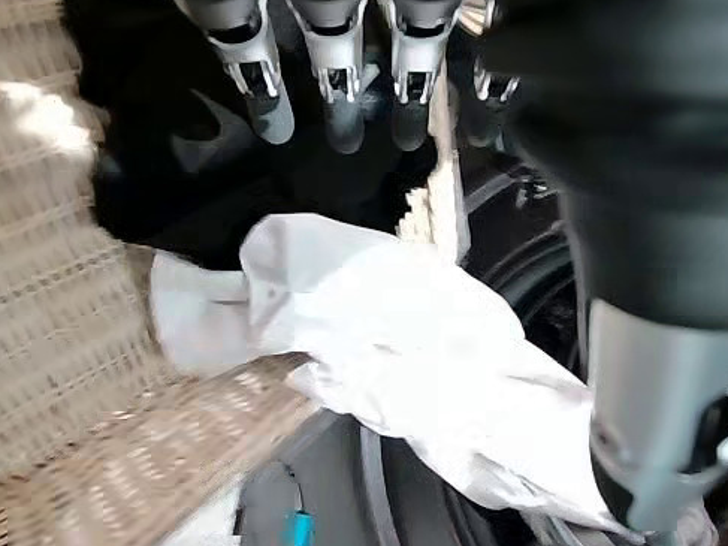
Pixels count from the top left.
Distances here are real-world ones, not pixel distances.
Tell me the distance between pixel (343, 36) and pixel (51, 361).
8.2 inches
How far away does pixel (343, 36) sit from the point where this was shot?
5.0 inches
How long would a straight line from pixel (21, 102) to pixel (343, 299) be?
6.3 inches
Is it pixel (51, 361) or pixel (625, 476) that's closer to the camera?
Pixel (625, 476)
Is it pixel (343, 299) or pixel (168, 374) that's closer to the camera?
Pixel (343, 299)
Measure pixel (359, 456) to pixel (625, 476), straight line.
16.0 inches
How far off is pixel (21, 102) from whoever took this picture?
7.5 inches
